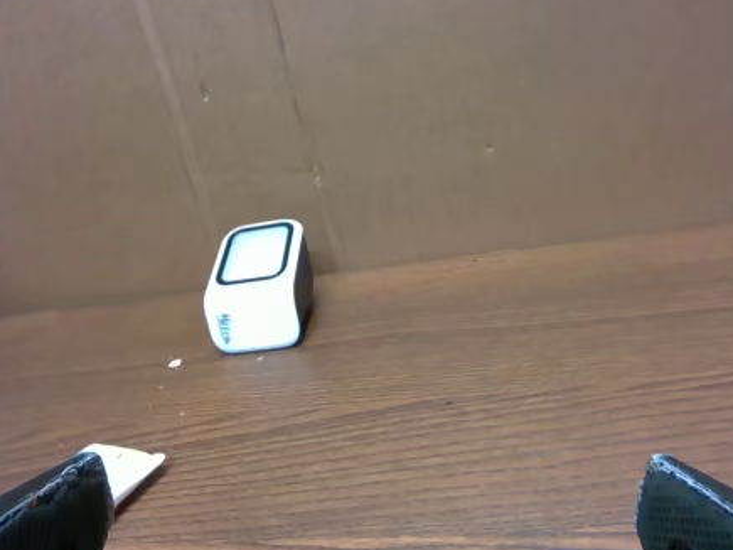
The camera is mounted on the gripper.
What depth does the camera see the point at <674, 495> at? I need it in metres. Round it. 0.08 metres
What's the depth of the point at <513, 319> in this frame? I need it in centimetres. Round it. 49 centimetres
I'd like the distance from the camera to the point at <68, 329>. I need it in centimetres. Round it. 67 centimetres
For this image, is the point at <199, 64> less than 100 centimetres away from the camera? yep
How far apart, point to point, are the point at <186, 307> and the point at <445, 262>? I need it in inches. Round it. 13 inches
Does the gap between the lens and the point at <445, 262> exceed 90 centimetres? nope
